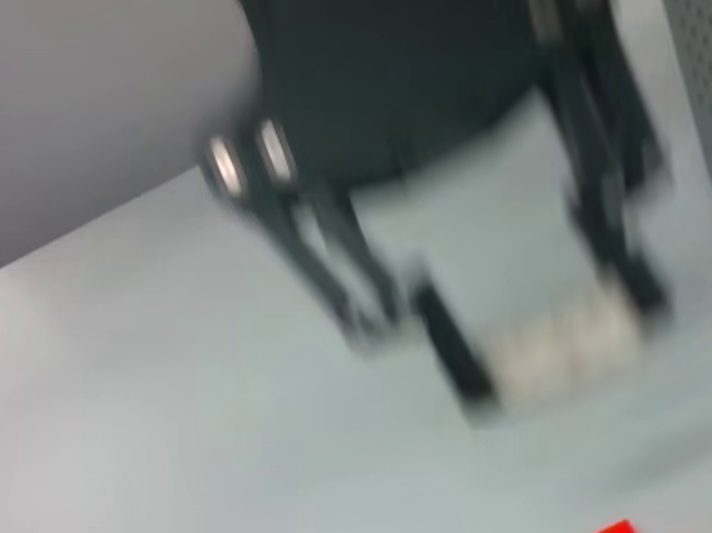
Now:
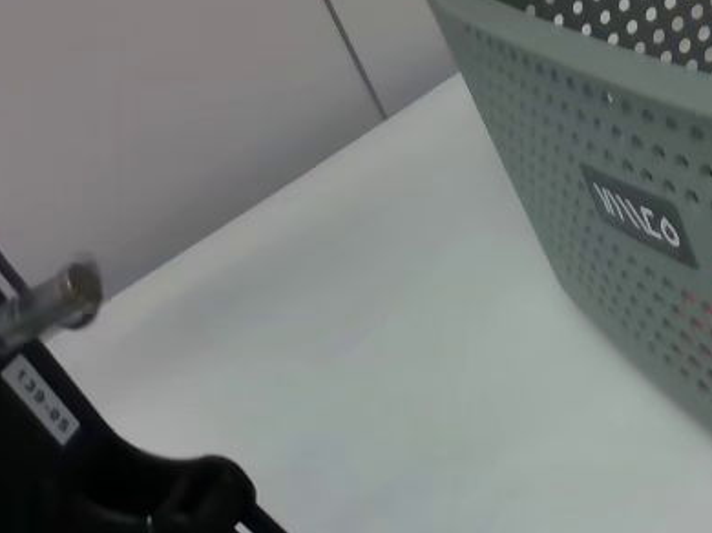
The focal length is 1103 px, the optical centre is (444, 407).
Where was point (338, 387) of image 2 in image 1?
[462, 266]
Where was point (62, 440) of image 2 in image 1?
moved
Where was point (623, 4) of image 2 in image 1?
out of view
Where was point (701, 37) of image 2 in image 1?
out of view
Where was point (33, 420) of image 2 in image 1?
moved
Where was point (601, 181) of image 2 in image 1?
out of view
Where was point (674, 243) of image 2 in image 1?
out of view
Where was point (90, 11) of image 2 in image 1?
out of view
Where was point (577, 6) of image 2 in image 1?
out of view
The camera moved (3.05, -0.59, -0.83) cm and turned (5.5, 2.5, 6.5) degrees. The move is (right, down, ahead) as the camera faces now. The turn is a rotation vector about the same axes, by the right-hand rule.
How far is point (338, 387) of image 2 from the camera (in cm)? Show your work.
Match in image 1: (462, 266)
Lens distortion: small
Without the rotation = (462, 266) rotated by (-5.5, -2.5, -6.5) degrees = (404, 374)
Disparity in x = 404 − 338 = 66 px
Pixels from centre = 404 − 444 = -40 px
Depth = (focal length × move right − pixels from centre × move ahead) ÷ disparity = (1103 × 3.05 − (-40) × (-0.83)) ÷ 66 = (3364.15 − 33.2) ÷ 66 = 3330.95 ÷ 66 = 50.5 cm
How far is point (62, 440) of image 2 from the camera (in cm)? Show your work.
Match in image 1: it moved, so can't triangulate
Depth by eye ≈ 27.4 cm
